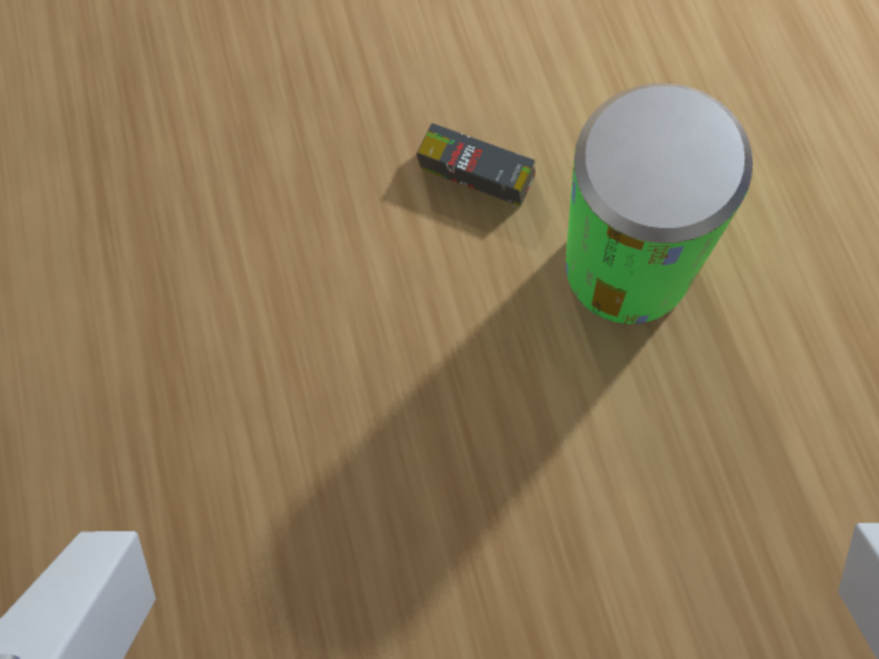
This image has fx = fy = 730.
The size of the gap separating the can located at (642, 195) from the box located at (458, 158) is 0.034 m.
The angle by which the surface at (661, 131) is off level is 0 deg.
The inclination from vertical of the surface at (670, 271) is 0 deg.
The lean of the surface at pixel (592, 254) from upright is 0 deg.
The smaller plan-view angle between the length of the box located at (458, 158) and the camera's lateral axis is 25 deg.
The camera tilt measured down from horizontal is 73 deg.
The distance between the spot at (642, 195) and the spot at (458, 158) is 0.149 m.
